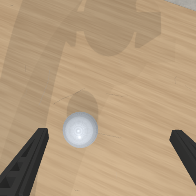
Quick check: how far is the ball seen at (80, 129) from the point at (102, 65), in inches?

3.5 in

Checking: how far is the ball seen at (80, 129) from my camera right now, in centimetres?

15.5 cm

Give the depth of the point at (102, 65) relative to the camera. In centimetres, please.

20.2 cm

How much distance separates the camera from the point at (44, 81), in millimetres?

200 mm

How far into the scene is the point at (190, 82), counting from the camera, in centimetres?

20.0 cm

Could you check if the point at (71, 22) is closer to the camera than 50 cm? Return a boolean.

true

